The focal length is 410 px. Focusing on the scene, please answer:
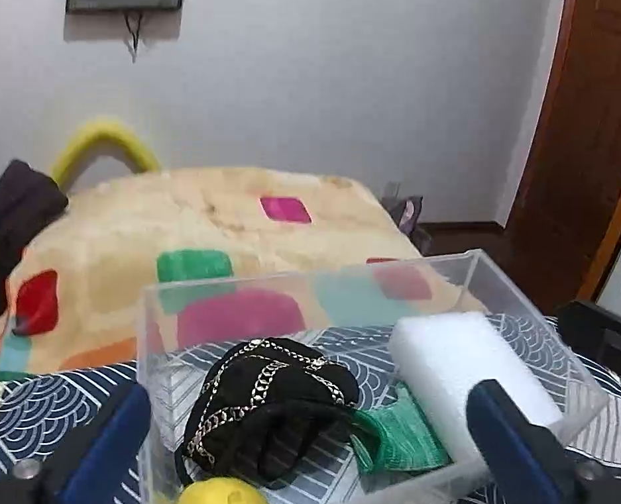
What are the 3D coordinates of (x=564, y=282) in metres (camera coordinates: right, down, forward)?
(1.342, 0.146, 1.847)

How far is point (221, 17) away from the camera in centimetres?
124.2

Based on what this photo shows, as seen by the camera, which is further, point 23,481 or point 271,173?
point 271,173

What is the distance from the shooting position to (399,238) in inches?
31.39

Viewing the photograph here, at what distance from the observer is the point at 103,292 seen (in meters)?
0.478

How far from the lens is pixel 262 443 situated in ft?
0.726

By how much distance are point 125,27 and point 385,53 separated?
1021 mm

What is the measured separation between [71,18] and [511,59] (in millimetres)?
1994

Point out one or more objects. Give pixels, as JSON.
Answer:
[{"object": "clear bin", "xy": [521, 301]}]

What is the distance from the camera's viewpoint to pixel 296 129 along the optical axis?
157.8 centimetres

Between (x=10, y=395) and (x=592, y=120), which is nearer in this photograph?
(x=10, y=395)

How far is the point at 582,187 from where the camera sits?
171.6cm

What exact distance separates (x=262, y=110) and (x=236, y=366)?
1.407 meters

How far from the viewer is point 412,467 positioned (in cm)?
20.0

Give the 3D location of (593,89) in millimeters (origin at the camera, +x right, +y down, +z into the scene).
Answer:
(1416, -835, 1566)

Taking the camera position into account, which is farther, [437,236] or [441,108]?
[437,236]

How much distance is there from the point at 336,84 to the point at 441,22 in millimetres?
597

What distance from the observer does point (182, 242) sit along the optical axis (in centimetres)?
55.8
